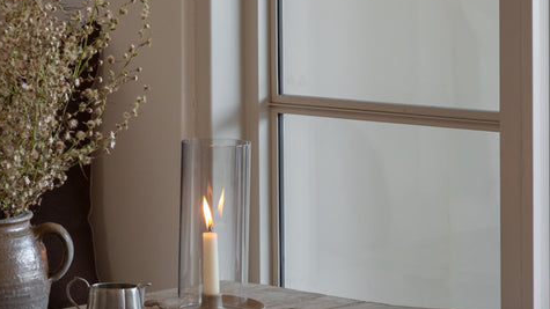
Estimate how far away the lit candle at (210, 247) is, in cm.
349.7
